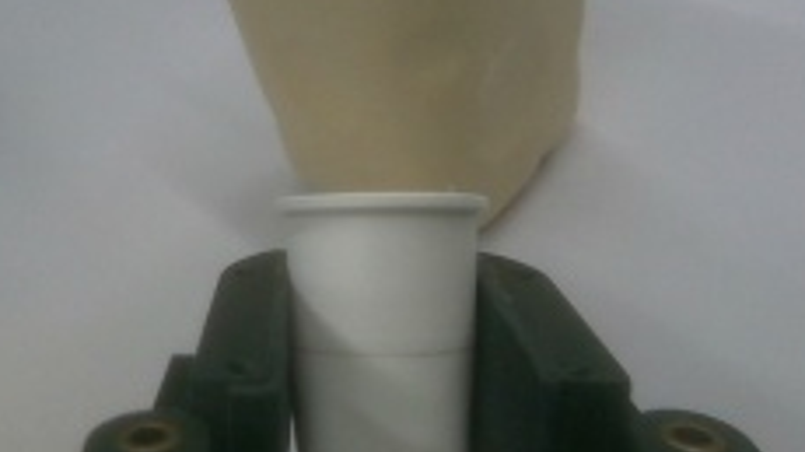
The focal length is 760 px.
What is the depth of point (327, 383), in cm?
7.9
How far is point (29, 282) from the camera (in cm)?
28.1
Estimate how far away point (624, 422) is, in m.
0.07
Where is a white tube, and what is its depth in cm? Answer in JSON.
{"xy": [379, 247], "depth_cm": 7.6}
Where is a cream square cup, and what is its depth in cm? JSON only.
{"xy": [407, 1], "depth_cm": 17.2}
